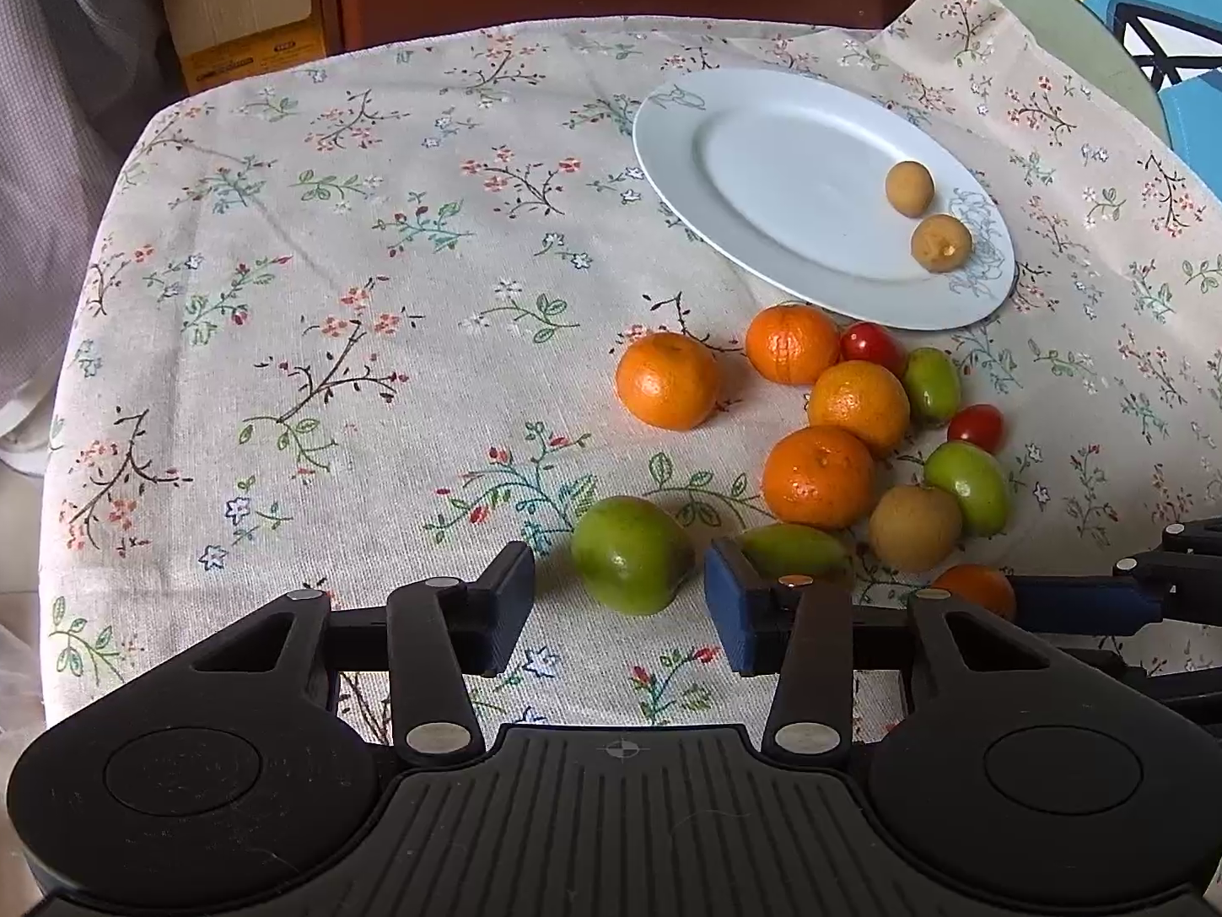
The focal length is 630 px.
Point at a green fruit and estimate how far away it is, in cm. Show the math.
Pixel: (630, 552)
Edges: (581, 514), (677, 595)
Span in the image = sqrt((677 - 581)^2 + (595 - 514)^2) = 126 px
True span: about 3.2 cm
Distance from the camera = focal length * true span / span in the image = 630 * 3.2 / 126 = 16.0 cm
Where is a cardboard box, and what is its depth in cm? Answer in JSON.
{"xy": [236, 15], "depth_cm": 35.0}
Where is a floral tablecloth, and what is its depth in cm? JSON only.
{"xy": [354, 344], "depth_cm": 20.7}
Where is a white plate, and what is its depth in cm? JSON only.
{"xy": [759, 192], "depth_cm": 28.2}
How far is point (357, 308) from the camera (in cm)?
21.7
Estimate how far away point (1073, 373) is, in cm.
25.1
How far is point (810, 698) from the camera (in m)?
0.07
